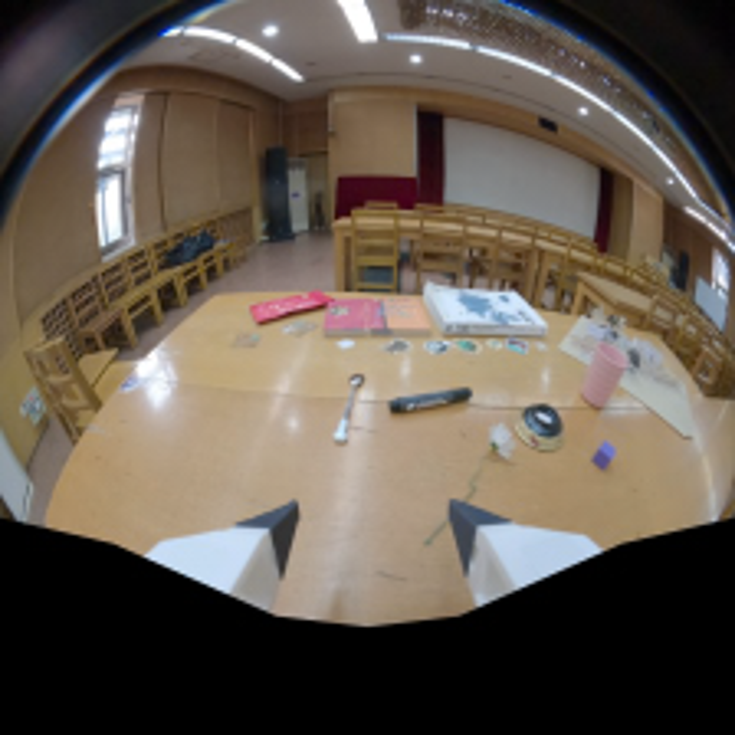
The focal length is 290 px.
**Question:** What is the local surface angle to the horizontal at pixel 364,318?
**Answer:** Approx. 0 deg.

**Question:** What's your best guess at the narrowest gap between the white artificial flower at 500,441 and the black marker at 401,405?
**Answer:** Approx. 0.09 m.

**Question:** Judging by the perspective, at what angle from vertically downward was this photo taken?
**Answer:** Approx. 54 deg.

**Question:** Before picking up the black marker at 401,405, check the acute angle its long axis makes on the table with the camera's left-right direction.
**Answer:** Approx. 11 deg.

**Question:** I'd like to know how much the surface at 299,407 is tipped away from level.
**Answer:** Approx. 0 deg.

